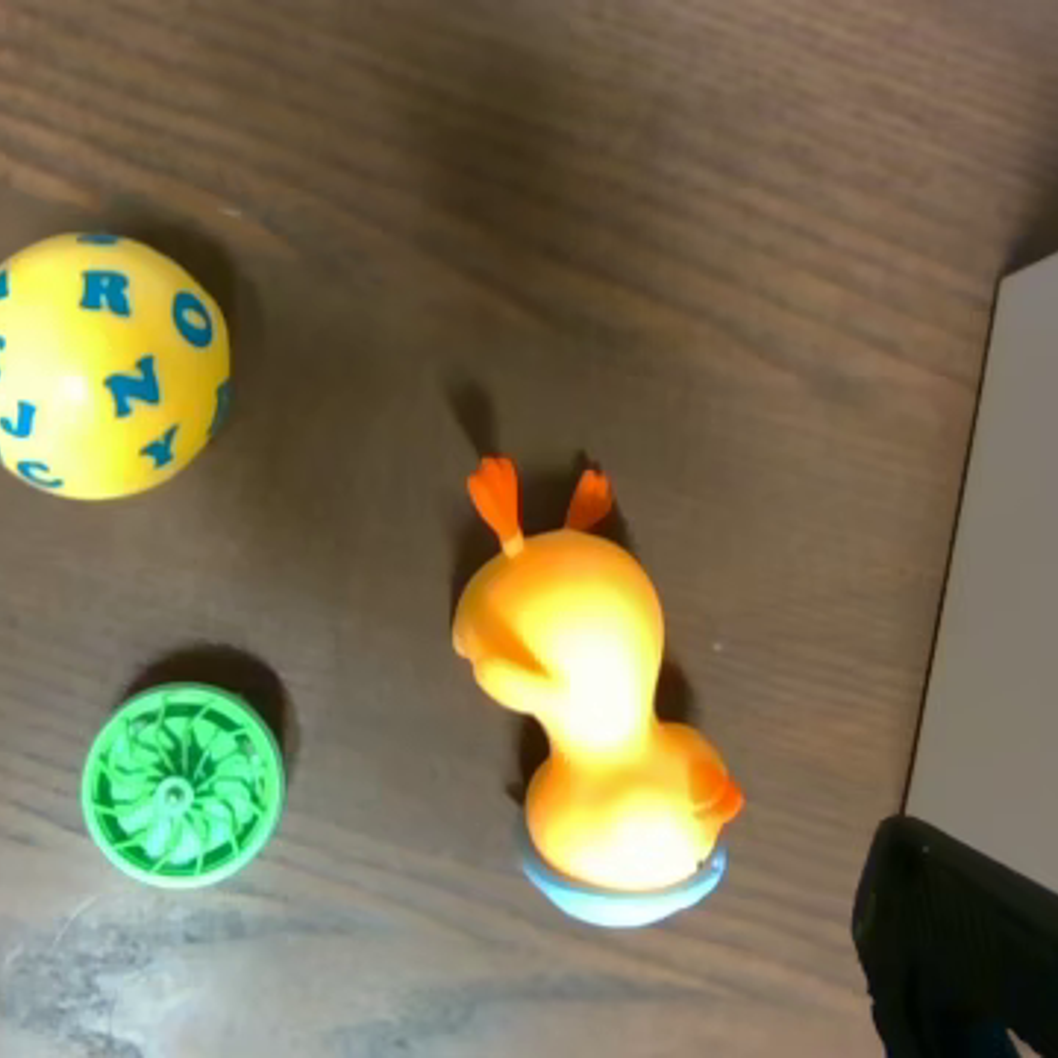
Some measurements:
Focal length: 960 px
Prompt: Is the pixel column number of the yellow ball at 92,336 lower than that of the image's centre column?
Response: yes

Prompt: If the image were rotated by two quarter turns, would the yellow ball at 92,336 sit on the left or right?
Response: right

